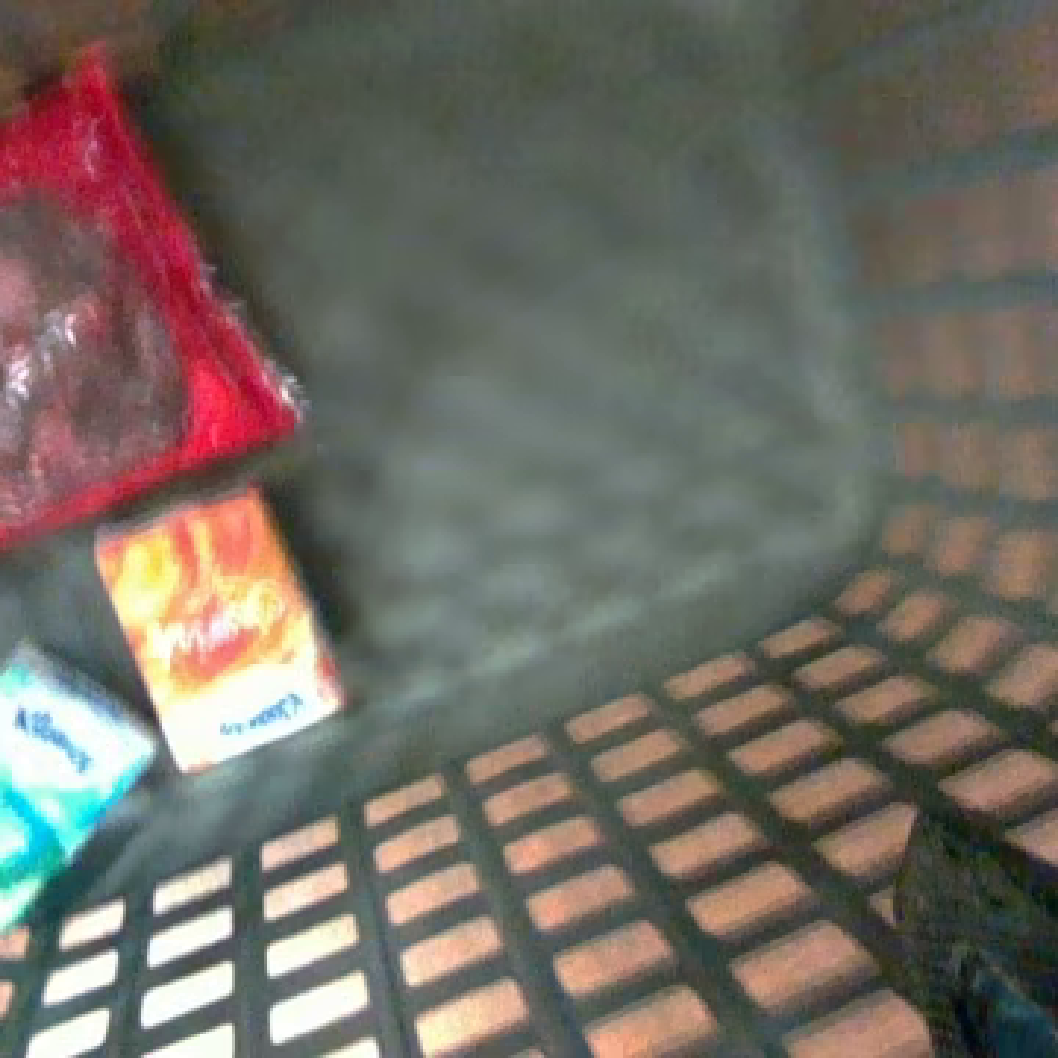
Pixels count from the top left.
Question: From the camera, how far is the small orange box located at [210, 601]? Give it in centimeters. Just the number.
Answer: 29.1

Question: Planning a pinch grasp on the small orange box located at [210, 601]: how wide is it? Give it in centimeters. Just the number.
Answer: 5.3

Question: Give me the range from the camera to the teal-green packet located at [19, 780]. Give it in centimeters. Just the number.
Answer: 28.6

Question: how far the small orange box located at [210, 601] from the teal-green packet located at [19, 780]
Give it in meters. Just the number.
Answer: 0.078

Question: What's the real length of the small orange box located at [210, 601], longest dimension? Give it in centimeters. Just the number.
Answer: 7.7

